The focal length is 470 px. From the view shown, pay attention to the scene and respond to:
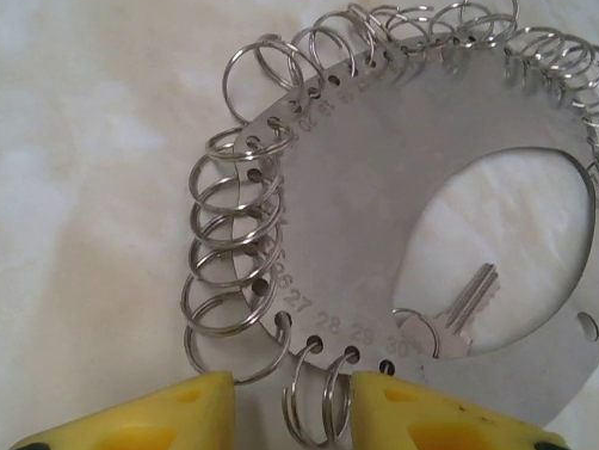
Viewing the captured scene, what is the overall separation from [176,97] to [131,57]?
0.02 meters

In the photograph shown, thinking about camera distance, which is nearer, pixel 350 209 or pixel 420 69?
pixel 350 209

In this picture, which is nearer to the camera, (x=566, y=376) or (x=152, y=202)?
(x=152, y=202)

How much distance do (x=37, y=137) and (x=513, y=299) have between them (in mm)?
140

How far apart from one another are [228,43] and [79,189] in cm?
6.3

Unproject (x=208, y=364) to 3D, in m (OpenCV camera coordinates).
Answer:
(-0.020, 0.031, 0.104)

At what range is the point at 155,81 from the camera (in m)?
0.12

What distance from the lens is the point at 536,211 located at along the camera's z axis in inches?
6.52

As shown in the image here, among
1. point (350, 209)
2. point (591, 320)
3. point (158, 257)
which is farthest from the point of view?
point (591, 320)

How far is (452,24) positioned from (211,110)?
11.4 centimetres

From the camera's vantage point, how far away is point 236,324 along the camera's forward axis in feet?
0.35

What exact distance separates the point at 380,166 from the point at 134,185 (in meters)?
0.07

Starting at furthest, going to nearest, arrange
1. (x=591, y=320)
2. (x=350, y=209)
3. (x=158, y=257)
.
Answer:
(x=591, y=320)
(x=350, y=209)
(x=158, y=257)

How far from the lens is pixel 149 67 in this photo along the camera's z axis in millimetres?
124

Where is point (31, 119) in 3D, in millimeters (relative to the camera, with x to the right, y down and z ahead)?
(-62, -24, 107)

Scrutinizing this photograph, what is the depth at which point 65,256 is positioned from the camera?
100 mm

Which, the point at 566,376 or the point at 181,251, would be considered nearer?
the point at 181,251

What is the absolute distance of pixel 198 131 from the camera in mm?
123

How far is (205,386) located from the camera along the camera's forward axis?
83mm

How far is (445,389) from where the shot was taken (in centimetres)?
12.4

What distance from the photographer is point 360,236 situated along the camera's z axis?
0.427ft

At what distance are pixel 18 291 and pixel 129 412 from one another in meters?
0.04

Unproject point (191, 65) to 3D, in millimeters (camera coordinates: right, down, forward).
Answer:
(-30, -45, 130)
